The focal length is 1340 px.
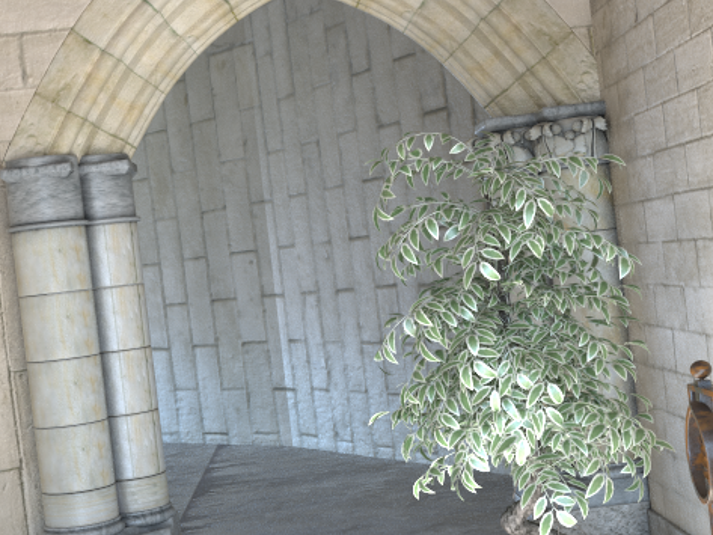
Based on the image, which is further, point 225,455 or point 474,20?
point 225,455

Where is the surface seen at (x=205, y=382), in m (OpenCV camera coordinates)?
(-1.17, 0.89, 10.28)

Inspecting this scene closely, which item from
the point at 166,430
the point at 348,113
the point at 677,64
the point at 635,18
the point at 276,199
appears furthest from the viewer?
the point at 166,430

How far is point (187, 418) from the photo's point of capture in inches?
413

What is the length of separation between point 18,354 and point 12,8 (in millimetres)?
1234

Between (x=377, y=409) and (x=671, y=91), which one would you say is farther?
(x=377, y=409)

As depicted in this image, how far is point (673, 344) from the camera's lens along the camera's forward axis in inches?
165

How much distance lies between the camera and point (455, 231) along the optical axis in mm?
3663

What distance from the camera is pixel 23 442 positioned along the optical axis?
4.78 metres

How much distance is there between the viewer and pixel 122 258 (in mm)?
4789

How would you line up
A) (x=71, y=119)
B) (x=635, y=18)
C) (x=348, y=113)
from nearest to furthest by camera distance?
(x=635, y=18) < (x=71, y=119) < (x=348, y=113)

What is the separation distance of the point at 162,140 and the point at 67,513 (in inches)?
240

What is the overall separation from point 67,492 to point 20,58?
1.53 m

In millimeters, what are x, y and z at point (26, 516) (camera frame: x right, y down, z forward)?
(-1188, 895, 4765)

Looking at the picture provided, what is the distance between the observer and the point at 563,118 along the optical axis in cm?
469

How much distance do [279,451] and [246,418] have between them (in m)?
0.62

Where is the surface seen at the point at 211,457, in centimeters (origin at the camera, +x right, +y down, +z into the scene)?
(-104, 136, 951)

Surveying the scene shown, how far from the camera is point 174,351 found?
10.5 meters

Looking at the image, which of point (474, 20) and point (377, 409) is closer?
point (474, 20)

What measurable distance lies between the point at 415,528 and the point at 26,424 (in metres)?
2.18

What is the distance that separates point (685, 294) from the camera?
399 cm

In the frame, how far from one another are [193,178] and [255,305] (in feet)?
3.76

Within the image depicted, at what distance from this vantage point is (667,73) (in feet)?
12.9
